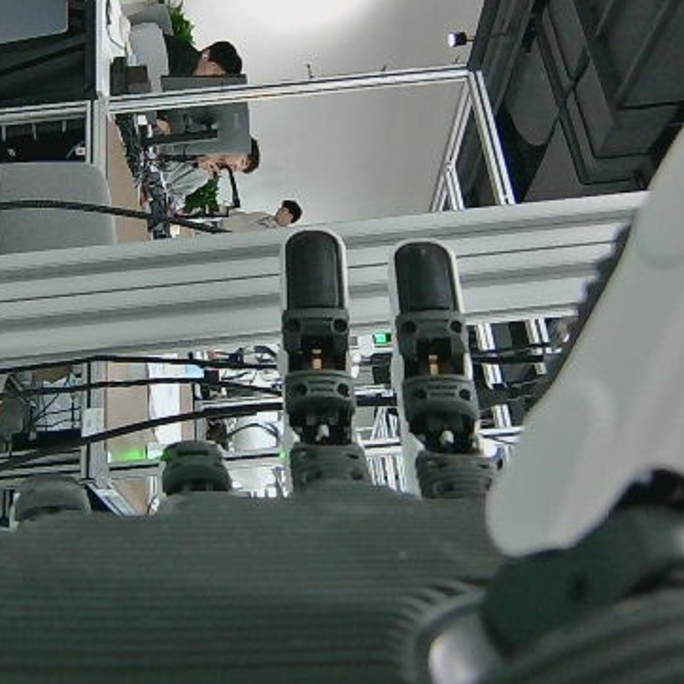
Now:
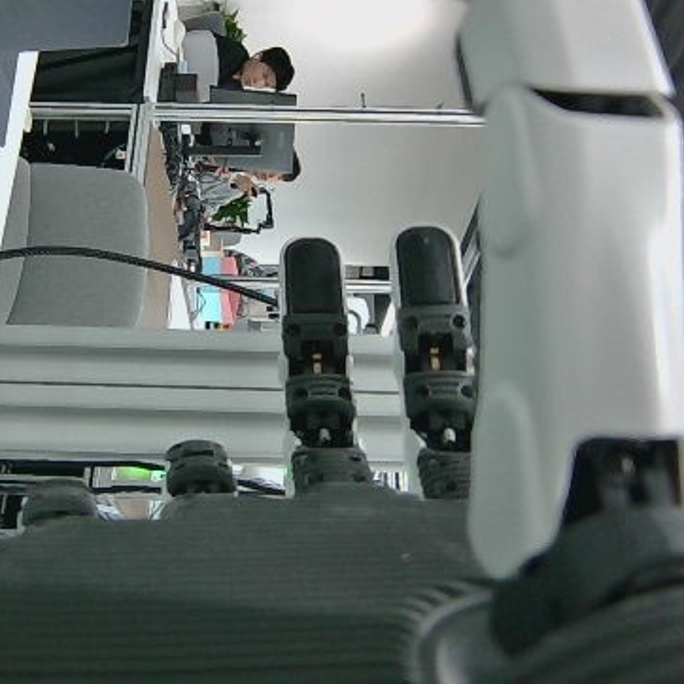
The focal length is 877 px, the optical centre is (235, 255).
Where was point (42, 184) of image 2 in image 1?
[6, 183]
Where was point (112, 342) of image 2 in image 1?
[71, 260]
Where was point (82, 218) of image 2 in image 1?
[48, 210]
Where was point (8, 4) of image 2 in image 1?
out of view
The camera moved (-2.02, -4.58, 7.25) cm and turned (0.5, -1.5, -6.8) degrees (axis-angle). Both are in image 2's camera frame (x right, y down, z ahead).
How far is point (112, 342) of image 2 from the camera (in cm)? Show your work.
In image 1: (71, 260)
Lens distortion: small
With the camera's turn undone = (71, 260) rotated by (-0.5, 1.5, 6.8) degrees = (95, 250)
Disparity in y = 250 − 342 = -92 px
Pixels from centre = 250 − 255 = -5 px
Depth = (focal length × move down − pixels from centre × move ahead) / disparity = (877 × (-4.58) − (-5) × 7.25) / (-92) = (-4016.66 − (-36.25)) / (-92) = -3980.41 / (-92) = 43.3 cm
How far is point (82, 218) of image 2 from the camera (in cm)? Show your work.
In image 1: (48, 210)
Lens distortion: small
With the camera's turn undone = (48, 210) rotated by (-0.5, 1.5, 6.8) degrees = (78, 198)
Disparity in y = 198 − 218 = -20 px
Pixels from centre = 198 − 255 = -57 px
Depth = (focal length × move down − pixels from centre × move ahead) / disparity = (877 × (-4.58) − (-57) × 7.25) / (-20) = (-4016.66 − (-413.25)) / (-20) = -3603.41 / (-20) = 180.2 cm
